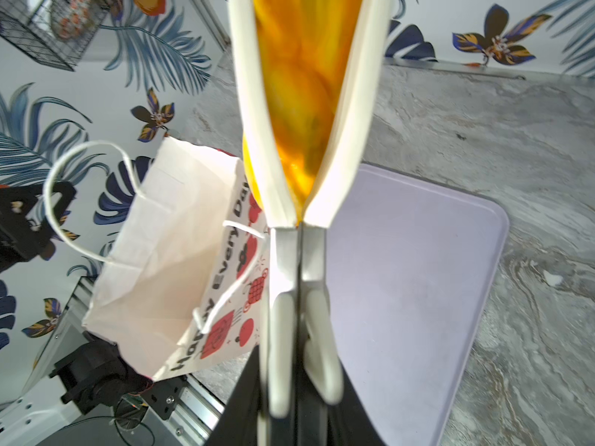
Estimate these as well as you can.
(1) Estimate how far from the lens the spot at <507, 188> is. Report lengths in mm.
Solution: 406
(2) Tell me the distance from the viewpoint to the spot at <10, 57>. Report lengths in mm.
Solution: 439
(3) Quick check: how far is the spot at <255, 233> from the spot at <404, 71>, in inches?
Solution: 18.7
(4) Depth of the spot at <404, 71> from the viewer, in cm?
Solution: 52.2
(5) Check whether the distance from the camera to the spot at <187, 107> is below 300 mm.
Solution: No.
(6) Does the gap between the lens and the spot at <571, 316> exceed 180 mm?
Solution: Yes.
